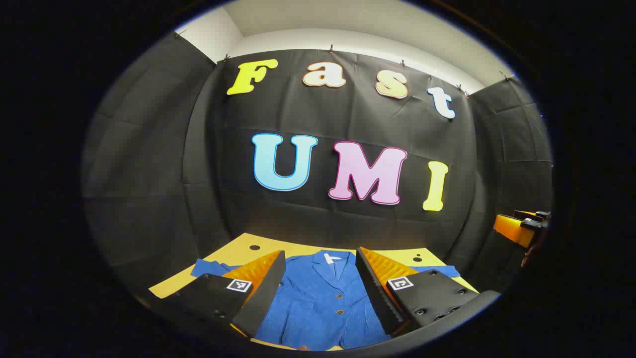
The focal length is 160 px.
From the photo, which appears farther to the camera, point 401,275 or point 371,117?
point 371,117

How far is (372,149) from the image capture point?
2.347 feet

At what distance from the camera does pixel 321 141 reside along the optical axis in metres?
0.74

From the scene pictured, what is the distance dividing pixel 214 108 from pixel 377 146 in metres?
1.01

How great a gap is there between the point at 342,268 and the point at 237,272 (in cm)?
61.9

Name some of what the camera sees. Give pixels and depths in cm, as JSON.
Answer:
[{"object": "blue button-front jacket", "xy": [323, 298], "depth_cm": 39.2}, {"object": "yellow table", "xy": [238, 251], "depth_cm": 64.0}]

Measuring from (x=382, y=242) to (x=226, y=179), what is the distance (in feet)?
3.15

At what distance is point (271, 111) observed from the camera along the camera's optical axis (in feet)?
2.39

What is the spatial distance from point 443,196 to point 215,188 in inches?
53.21

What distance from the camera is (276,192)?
786 millimetres

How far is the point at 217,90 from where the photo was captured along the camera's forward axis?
2.389 feet

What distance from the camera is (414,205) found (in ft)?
2.32

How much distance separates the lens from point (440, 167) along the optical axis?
68.9cm

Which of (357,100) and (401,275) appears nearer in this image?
(401,275)

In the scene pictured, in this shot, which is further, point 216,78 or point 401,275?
point 216,78

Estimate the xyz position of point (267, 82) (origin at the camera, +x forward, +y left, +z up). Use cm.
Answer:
(70.8, 29.2, 65.0)

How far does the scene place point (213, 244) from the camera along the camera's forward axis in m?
0.85

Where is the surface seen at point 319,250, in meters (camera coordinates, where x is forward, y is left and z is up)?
(0.776, -0.004, -0.408)
